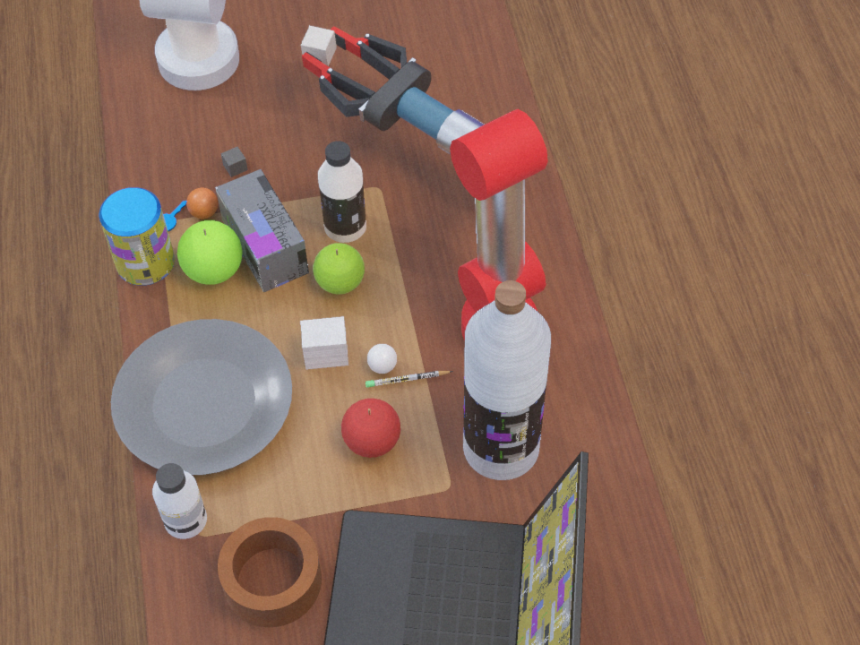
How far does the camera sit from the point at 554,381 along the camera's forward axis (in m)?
1.683

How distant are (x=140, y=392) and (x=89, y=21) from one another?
6.113 feet

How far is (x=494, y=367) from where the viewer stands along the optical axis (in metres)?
1.418

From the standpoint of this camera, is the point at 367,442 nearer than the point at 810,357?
Yes

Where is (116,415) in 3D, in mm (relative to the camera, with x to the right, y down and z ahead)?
(-364, 108, 1641)

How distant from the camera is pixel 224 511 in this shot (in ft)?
5.231

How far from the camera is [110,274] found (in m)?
2.896

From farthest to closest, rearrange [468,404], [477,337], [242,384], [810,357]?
[810,357] > [242,384] > [468,404] > [477,337]

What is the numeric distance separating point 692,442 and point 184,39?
1.278m

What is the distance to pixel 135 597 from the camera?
2.506m

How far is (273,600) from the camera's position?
1484 millimetres

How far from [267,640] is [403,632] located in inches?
5.76

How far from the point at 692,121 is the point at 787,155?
0.220m

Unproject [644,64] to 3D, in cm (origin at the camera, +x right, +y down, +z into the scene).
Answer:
(48.5, -58.4, 320.0)

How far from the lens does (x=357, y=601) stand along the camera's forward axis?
4.988ft

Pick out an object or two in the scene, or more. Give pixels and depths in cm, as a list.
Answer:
- bottle (341, 194): 172.0 cm
- block (324, 342): 165.8 cm

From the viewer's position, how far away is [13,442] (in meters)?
2.682

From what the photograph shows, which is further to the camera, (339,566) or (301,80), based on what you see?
(301,80)
